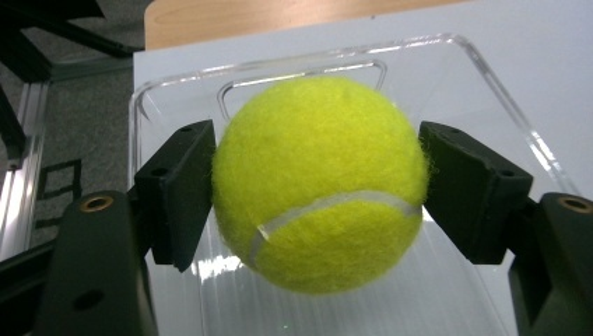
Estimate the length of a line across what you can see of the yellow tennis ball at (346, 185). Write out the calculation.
Actual span: about 6.6 cm
Edges: (213, 185), (425, 185)
Span in pixels = 425 - 213 = 212 px
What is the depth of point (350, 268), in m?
0.087
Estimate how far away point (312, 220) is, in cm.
7.9
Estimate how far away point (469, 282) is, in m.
0.165
